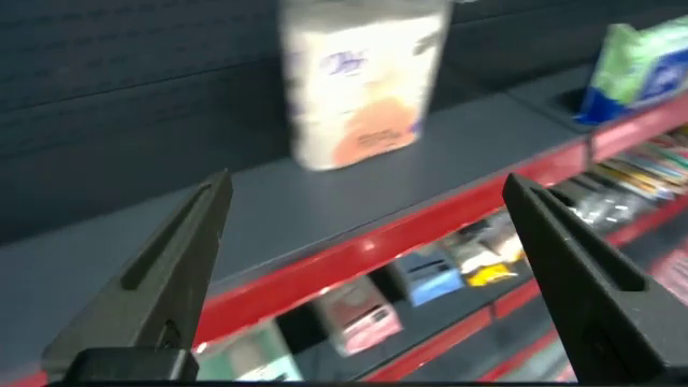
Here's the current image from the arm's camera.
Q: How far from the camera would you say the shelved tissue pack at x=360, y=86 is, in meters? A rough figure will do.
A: 0.34 meters
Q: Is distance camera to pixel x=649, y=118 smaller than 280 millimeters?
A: no
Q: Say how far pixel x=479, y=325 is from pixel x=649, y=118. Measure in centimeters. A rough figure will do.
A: 47 centimeters
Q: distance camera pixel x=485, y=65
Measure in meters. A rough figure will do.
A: 0.61 meters
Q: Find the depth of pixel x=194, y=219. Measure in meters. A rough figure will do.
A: 0.10 meters
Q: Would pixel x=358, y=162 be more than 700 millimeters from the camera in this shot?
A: no
